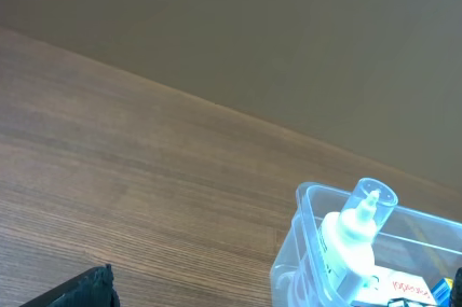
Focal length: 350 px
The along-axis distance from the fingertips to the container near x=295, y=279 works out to 5 in.
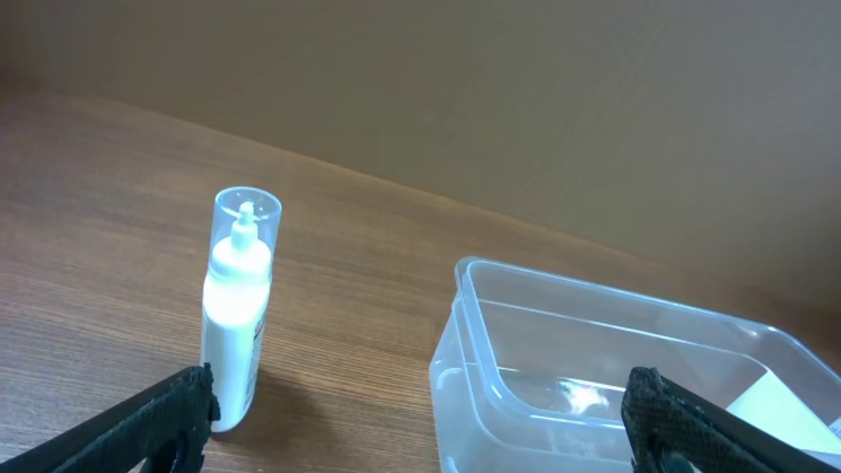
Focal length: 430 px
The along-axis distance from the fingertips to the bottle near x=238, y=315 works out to 4 in.
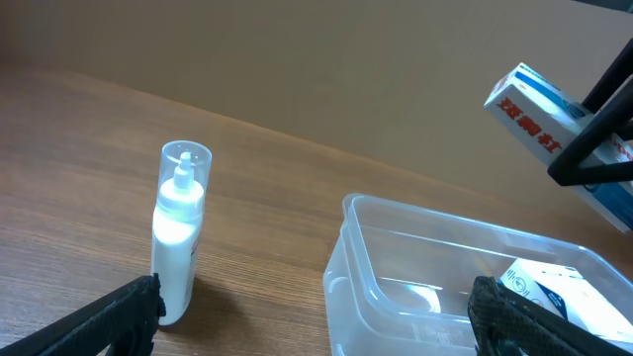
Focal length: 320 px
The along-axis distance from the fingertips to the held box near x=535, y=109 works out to 5 in.
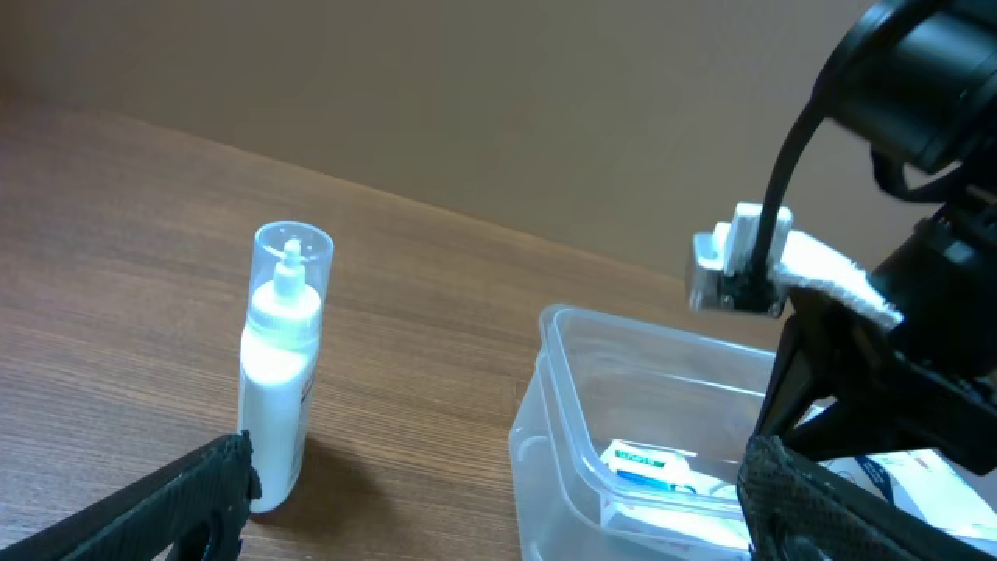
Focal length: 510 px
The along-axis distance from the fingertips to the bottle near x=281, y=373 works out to 4 in.
